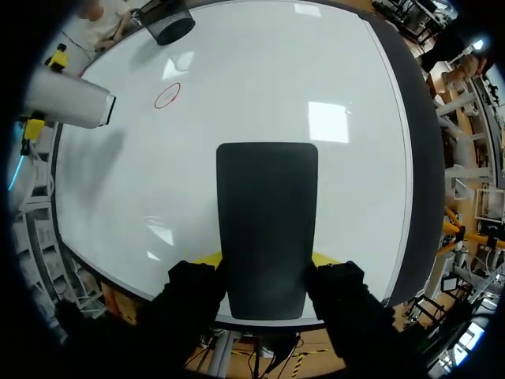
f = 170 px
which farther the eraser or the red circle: red circle
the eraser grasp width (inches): 2.0
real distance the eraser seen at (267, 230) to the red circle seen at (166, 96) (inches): 8.8
